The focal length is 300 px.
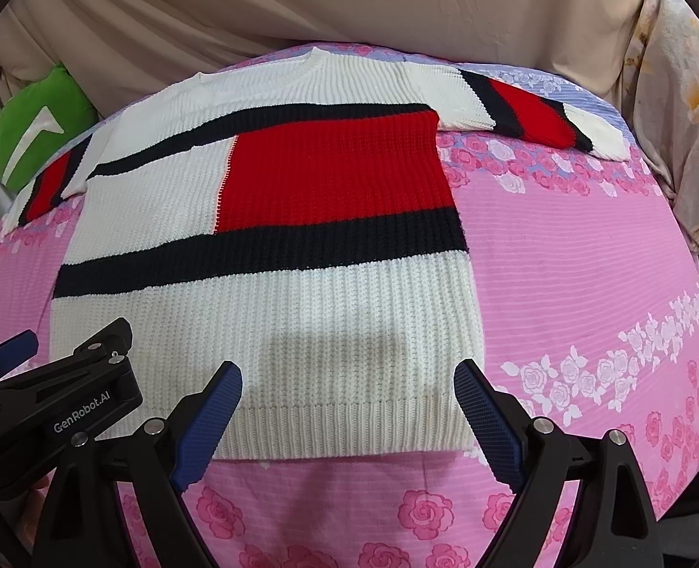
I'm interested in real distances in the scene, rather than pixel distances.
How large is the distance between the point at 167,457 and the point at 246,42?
662mm

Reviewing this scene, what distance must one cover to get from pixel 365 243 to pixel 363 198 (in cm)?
4.7

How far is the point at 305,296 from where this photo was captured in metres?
0.21

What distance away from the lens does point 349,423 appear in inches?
6.88

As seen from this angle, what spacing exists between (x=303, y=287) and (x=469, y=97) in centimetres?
36.4

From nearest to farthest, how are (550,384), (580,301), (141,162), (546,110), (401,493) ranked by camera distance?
(401,493)
(550,384)
(580,301)
(141,162)
(546,110)

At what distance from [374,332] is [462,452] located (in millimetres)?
107

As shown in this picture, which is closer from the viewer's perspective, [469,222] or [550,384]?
[550,384]

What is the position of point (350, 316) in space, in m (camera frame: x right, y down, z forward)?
(0.001, 0.023, 0.209)

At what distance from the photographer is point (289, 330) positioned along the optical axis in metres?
0.20

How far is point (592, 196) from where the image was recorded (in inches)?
10.98

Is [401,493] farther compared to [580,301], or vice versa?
[580,301]

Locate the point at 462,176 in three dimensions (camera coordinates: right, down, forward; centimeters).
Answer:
(11.7, -11.1, 27.8)

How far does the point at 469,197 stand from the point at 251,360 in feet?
0.80

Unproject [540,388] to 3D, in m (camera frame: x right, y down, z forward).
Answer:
(0.147, 0.080, 0.183)

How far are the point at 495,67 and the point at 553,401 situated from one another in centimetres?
55.9

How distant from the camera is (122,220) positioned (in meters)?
0.26

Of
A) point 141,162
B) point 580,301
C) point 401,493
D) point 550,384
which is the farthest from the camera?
point 141,162

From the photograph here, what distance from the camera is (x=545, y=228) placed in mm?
251

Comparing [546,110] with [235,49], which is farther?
[235,49]

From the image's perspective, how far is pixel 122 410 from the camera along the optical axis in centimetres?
8.2

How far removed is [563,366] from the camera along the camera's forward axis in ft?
0.62

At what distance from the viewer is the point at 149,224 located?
0.818 ft
